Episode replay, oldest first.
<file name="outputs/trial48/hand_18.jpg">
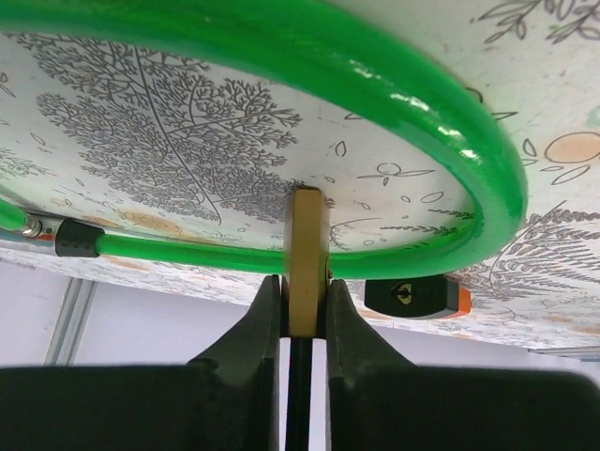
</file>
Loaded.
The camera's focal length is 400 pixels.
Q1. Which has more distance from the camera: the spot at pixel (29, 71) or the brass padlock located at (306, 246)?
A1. the brass padlock located at (306, 246)

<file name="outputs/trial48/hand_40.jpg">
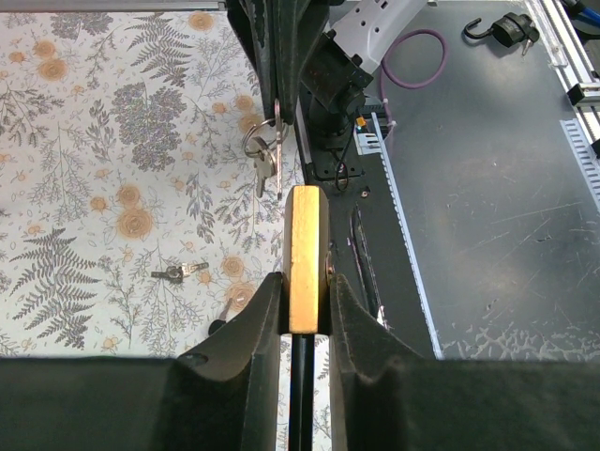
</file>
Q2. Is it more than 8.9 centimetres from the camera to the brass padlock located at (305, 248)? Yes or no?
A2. yes

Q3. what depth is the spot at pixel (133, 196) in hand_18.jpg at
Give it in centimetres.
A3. 17.0 centimetres

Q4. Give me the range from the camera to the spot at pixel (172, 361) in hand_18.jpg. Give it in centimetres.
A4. 65.5 centimetres

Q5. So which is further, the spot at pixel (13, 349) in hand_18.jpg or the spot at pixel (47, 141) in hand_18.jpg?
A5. the spot at pixel (13, 349) in hand_18.jpg

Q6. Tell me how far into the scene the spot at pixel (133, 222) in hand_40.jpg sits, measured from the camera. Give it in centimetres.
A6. 53.5 centimetres

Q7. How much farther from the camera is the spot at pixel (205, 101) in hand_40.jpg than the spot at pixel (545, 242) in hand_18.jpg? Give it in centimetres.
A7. 47.9 centimetres

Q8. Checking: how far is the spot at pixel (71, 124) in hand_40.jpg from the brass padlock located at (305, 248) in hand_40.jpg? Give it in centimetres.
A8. 57.7 centimetres

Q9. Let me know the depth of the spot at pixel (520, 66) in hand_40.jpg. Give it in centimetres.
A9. 72.7 centimetres

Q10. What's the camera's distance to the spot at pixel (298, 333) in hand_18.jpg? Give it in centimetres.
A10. 11.2 centimetres

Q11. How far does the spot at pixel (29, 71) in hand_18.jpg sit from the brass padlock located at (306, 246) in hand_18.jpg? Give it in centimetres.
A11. 7.9 centimetres

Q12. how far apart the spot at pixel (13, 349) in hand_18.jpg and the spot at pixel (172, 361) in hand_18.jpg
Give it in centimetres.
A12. 22.4 centimetres

